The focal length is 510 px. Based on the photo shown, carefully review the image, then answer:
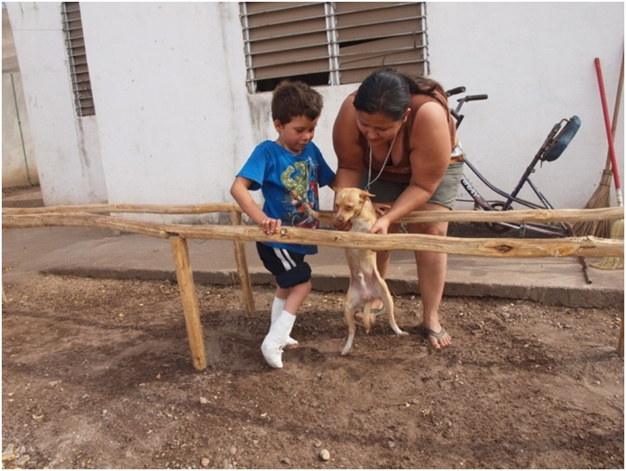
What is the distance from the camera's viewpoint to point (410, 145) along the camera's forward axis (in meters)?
2.53

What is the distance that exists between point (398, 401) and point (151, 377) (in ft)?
4.56

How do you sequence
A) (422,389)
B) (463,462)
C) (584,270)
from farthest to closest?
(584,270) → (422,389) → (463,462)

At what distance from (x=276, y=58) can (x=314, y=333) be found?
304 cm

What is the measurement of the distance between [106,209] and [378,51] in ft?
9.15

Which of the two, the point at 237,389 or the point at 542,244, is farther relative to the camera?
the point at 237,389

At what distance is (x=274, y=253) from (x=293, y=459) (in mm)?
1066

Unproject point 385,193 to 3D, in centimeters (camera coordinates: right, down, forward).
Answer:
(43, -24, 296)

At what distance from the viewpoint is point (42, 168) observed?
7.71 metres

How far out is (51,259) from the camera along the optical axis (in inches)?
212

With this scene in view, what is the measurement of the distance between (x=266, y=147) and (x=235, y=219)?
0.95 m

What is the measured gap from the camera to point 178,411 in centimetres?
254

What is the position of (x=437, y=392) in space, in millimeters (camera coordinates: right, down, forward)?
(620, 780, 2527)

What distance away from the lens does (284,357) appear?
2.99m

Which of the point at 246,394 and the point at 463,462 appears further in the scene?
the point at 246,394

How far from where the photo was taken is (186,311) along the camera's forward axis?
111 inches

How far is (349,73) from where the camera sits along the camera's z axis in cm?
490

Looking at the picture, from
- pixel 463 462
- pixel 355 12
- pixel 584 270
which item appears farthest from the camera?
pixel 355 12

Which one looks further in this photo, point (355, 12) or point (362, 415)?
point (355, 12)

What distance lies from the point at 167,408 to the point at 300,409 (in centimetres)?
68

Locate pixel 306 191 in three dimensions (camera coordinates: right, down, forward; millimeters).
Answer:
(-37, -239, 2746)

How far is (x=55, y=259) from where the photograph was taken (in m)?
5.32

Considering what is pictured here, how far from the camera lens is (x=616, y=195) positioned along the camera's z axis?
3.94 metres
